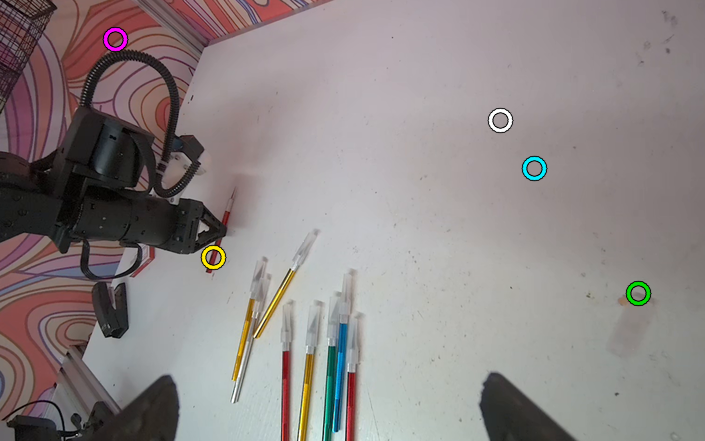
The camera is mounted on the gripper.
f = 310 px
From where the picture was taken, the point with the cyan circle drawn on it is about 297 mm away.
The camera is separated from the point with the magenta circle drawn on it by 644 mm.
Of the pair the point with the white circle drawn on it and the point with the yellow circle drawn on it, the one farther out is the point with the yellow circle drawn on it.
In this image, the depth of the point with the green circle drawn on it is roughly 239 mm.
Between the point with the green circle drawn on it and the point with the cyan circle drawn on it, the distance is 116 mm.
